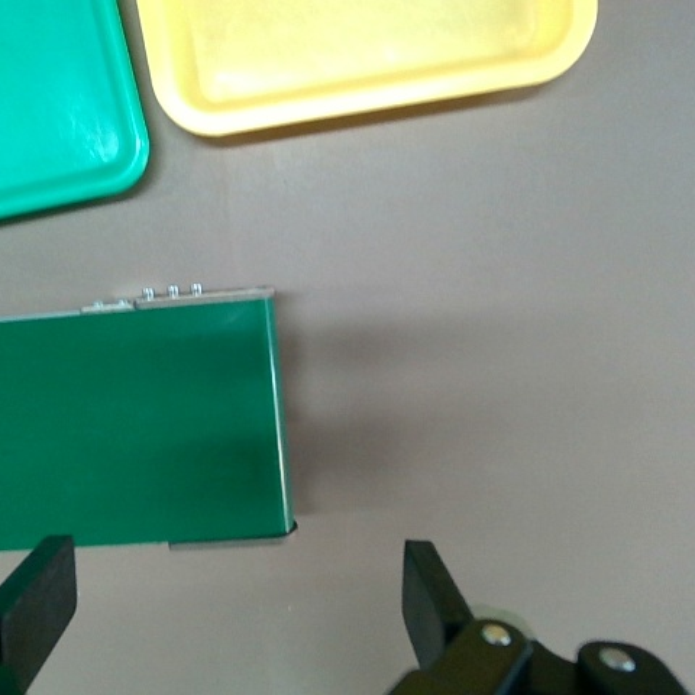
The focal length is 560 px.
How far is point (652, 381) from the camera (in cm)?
39.4
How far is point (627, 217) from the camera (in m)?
0.373
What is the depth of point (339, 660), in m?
0.451
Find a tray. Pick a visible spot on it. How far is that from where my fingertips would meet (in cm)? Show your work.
Where the fingertips would meet: pixel (244, 554), depth ≈ 16.4 cm
Tray: pixel (238, 65), depth ≈ 36.0 cm
Forward = object depth - fingertip depth = 36.0 - 16.4 = 19.6 cm
Right of the fingertips ≈ -1.7 cm
Down from the fingertips ≈ -24.3 cm
Total distance = sqrt(forward^2 + right^2 + down^2) = sqrt(19.6^2 + (-1.7)^2 + (-24.3)^2) = 31.3 cm
